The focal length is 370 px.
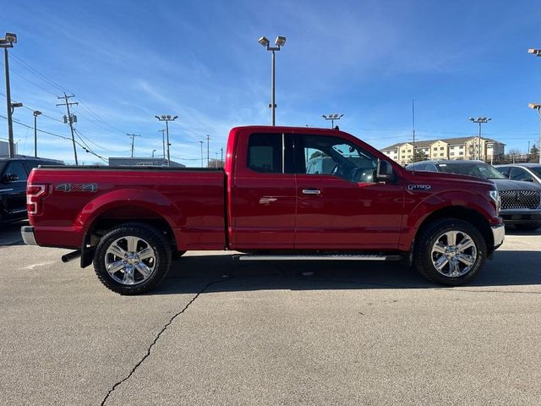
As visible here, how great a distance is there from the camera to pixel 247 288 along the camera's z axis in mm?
4840

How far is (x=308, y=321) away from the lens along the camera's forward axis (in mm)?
3730

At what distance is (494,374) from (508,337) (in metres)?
0.78

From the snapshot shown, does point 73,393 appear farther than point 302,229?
No

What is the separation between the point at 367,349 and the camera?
10.3 ft

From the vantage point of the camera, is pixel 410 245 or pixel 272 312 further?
pixel 410 245

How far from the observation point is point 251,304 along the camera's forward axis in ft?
14.0

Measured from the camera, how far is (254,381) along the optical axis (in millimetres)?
2678

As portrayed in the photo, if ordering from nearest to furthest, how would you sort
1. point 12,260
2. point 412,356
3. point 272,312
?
point 412,356 < point 272,312 < point 12,260

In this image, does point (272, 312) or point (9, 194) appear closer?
point (272, 312)

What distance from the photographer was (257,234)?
4.66 metres

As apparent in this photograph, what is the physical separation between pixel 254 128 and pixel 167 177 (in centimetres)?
127

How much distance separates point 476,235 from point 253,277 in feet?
9.90

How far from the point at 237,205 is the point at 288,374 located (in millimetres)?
2245

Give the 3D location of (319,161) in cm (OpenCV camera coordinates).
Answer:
(63, -54, 479)

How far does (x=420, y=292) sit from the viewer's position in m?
4.63

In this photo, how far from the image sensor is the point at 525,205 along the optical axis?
8852 millimetres

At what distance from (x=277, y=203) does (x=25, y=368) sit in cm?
292

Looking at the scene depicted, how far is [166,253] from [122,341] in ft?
4.52

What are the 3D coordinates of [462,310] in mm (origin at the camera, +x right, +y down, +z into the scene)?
(2082, 1167, 3996)

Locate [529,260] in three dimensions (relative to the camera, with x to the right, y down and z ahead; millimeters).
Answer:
(4335, 969, 6176)

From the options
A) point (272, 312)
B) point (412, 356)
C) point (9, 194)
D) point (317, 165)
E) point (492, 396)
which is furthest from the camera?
point (9, 194)

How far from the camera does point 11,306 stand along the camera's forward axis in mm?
4195
